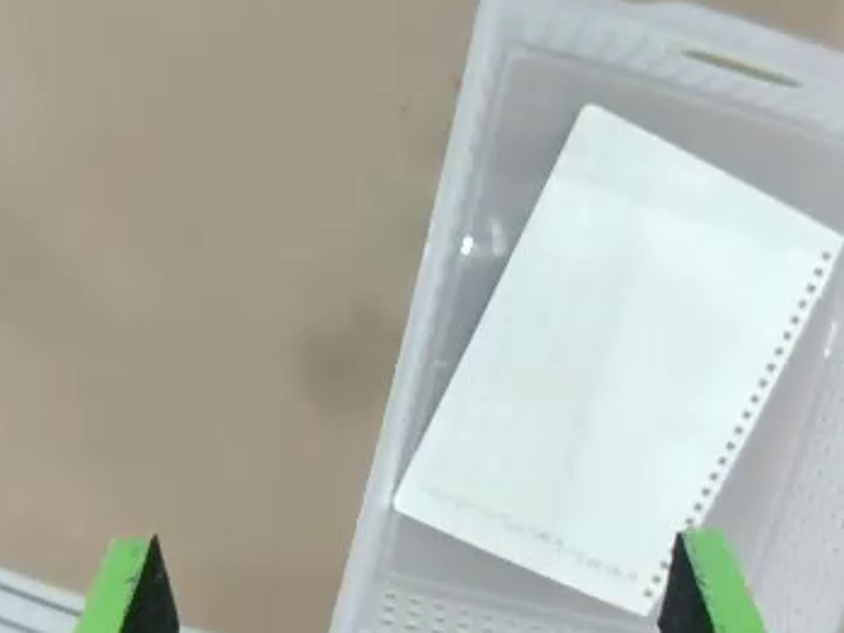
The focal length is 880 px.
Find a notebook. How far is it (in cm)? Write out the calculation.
Position in the image: (653, 304)
Edge pixels: (524, 564), (718, 168)
Span in pixels = sqrt((718 - 524)^2 + (564 - 168)^2) = 441 px
Real span ≈ 20.9 cm
Distance from the camera = focal length * real span / span in pixels = 880 * 20.9 / 441 = 41.7 cm
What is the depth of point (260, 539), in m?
0.418
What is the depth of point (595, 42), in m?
0.347
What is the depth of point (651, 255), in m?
0.393
